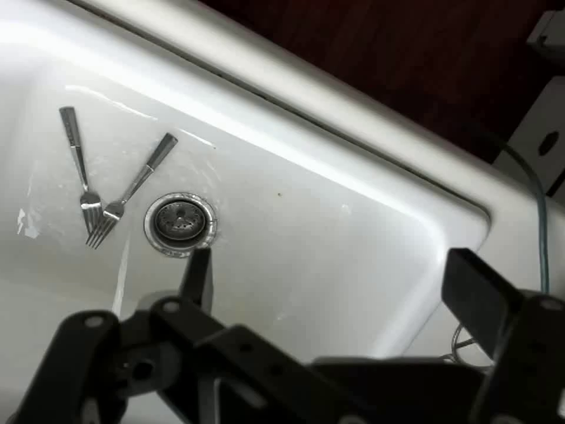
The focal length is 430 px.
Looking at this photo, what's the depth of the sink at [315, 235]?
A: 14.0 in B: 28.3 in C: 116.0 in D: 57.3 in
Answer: B
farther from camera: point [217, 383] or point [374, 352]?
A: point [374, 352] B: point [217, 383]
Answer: A
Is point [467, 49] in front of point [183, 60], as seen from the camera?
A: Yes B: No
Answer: B
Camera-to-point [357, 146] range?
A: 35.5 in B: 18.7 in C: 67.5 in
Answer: B
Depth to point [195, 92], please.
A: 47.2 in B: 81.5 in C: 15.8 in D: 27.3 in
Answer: C
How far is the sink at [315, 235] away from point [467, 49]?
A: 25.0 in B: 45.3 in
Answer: B
